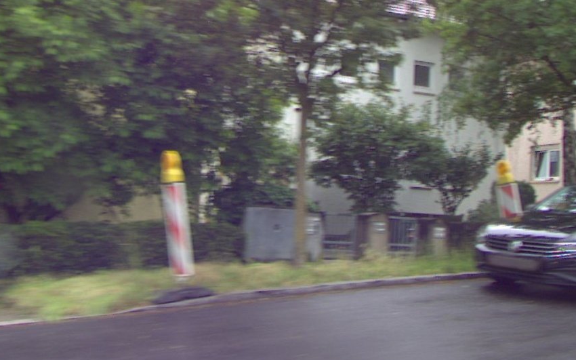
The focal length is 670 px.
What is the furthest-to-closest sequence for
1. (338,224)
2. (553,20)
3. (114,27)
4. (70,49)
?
1. (338,224)
2. (553,20)
3. (114,27)
4. (70,49)

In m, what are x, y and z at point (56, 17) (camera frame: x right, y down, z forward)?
(-3.61, -2.44, 9.97)

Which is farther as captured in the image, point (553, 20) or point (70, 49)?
point (553, 20)

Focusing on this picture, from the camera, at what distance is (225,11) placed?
11.2 metres

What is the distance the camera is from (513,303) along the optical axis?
8495 mm

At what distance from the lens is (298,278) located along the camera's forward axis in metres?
8.72

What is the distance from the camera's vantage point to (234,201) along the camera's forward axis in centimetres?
1329

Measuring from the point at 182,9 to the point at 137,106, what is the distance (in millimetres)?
1897

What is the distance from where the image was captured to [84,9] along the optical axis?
34.5 ft

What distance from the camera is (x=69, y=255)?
432 inches

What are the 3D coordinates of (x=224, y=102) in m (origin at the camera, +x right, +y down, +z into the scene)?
(-1.24, -1.43, 12.71)

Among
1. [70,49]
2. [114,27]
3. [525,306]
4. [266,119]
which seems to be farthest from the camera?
[266,119]

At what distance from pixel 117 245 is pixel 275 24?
481cm

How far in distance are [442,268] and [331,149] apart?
8901 millimetres

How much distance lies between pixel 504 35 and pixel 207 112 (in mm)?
5921

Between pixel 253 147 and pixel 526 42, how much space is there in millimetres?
5500

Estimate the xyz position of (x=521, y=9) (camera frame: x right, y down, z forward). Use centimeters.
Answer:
(436, -314, 1349)

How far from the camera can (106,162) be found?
1119 centimetres

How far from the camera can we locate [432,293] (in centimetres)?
824

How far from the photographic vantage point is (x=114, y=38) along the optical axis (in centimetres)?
1091

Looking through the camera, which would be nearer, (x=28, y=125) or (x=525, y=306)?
(x=525, y=306)

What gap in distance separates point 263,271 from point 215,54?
321 cm

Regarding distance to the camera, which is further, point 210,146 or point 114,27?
point 210,146
